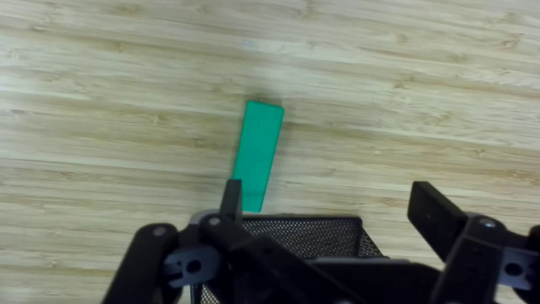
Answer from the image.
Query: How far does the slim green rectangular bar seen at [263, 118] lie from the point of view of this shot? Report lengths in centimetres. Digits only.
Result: 23.4
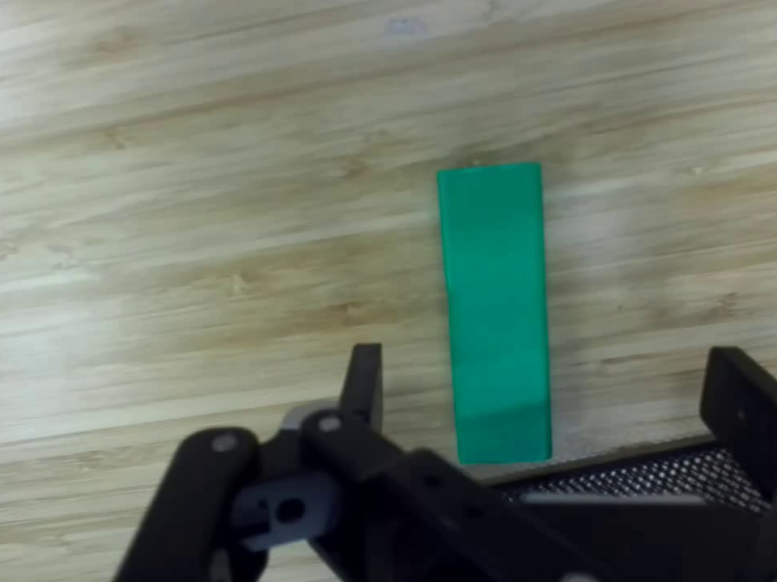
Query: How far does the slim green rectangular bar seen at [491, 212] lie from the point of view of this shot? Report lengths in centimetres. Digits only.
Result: 16.2
